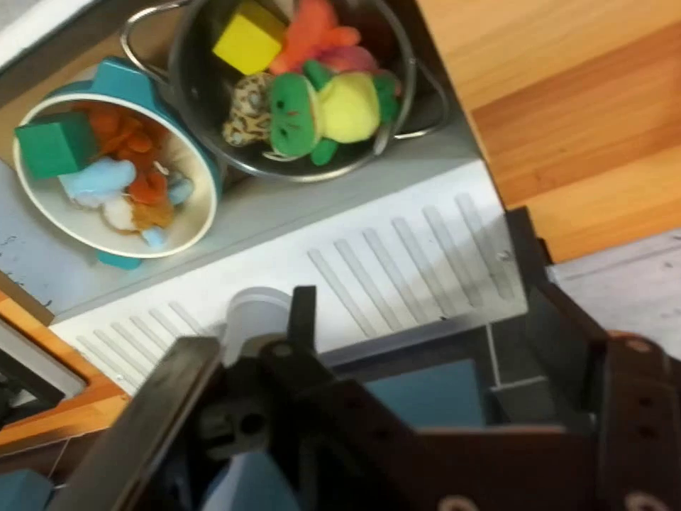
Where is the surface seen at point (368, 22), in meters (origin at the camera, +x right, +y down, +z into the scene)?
(0.015, -0.125, 0.278)

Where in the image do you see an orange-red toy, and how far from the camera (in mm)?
(310, 31), 286 mm

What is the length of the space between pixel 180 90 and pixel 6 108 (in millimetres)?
174

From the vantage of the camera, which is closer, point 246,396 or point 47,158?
point 246,396

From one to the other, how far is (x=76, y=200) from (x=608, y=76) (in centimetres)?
32.6

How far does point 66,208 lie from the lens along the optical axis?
0.364 m

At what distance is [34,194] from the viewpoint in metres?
0.347

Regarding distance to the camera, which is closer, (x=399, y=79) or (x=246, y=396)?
(x=246, y=396)

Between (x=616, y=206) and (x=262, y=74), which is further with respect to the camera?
(x=262, y=74)

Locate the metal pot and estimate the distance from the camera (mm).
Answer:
(202,107), 301 mm

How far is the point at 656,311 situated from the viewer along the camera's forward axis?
24.5 cm

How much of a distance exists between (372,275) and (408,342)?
0.059 meters

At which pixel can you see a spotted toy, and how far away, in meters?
[250,107], 0.296 meters

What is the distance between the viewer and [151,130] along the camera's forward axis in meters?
0.345

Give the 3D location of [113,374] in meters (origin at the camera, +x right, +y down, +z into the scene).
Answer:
(-0.184, 0.097, 0.424)

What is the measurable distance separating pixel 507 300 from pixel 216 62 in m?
0.225

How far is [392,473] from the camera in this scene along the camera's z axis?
0.246 ft

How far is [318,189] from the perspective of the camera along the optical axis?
32.4 cm

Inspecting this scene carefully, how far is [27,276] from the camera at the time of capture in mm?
394

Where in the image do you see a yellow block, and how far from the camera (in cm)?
[250, 38], 29.3 cm

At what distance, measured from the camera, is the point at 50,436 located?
1.606 feet
